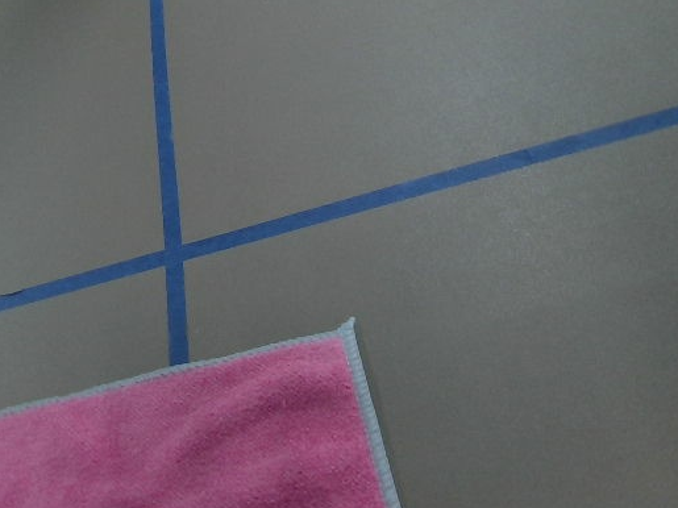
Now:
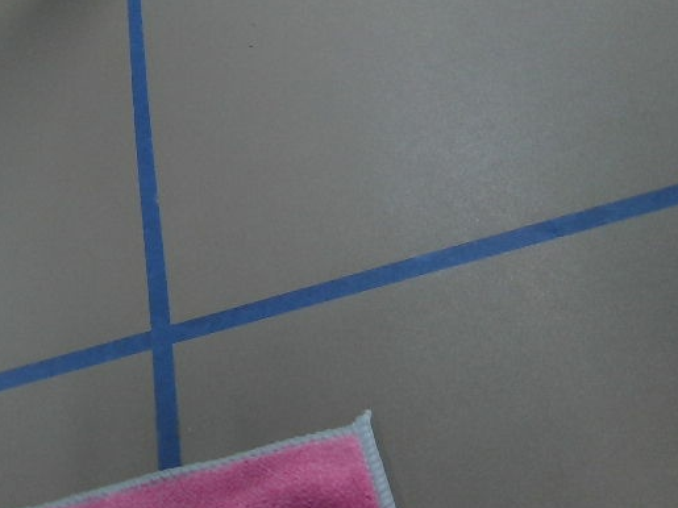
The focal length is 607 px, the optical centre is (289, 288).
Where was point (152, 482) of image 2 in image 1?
[162, 376]
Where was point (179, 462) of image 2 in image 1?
[187, 359]
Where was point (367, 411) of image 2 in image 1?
[351, 317]
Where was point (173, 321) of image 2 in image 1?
[184, 242]
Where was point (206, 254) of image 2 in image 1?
[214, 184]
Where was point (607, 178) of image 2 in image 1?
[582, 110]
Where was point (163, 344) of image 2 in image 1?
[175, 261]
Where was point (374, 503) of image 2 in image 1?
[352, 392]
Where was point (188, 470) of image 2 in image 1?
[194, 366]
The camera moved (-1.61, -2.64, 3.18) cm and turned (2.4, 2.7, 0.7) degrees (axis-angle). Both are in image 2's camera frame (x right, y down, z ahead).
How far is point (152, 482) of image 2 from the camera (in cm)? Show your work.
Same point in image 1: (162, 376)
Lens distortion: small
Corrected for the turn = (162, 376) rotated by (-2.4, -2.7, -0.7) degrees = (132, 405)
Parallax in y = 405 - 482 = -77 px
Pixels from centre = 405 - 288 = 117 px
Depth = (focal length * move down - pixels from centre * move ahead) / parallax = (607 * (-2.64) - 117 * 3.18) / (-77) = (-1602.48 - 372.06) / (-77) = -1974.54 / (-77) = 25.6 cm
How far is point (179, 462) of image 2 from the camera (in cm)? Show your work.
Same point in image 1: (187, 359)
Lens distortion: small
Corrected for the turn = (187, 359) rotated by (-2.4, -2.7, -0.7) degrees = (158, 387)
Parallax in y = 387 - 462 = -75 px
Pixels from centre = 387 - 288 = 99 px
Depth = (focal length * move down - pixels from centre * move ahead) / parallax = (607 * (-2.64) - 99 * 3.18) / (-75) = (-1602.48 - 314.82) / (-75) = -1917.3 / (-75) = 25.6 cm
